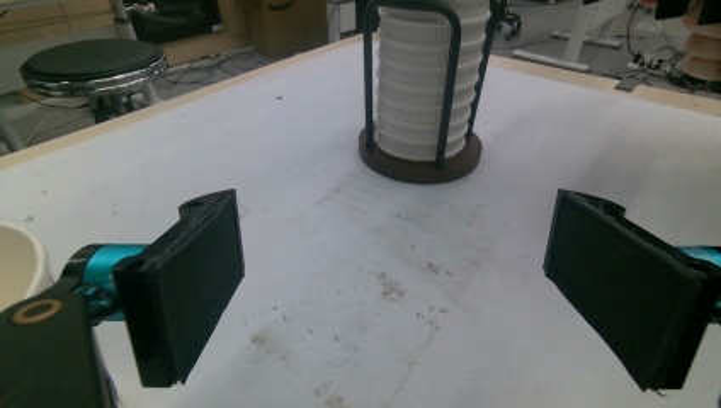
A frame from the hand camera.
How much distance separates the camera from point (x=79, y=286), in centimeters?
6.2 cm
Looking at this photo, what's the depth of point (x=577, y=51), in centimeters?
241.5 cm
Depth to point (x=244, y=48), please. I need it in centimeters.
268.3 cm
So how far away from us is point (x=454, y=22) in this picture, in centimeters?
22.4 cm
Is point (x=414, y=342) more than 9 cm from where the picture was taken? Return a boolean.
true
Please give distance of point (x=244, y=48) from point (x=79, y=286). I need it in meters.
2.971 m
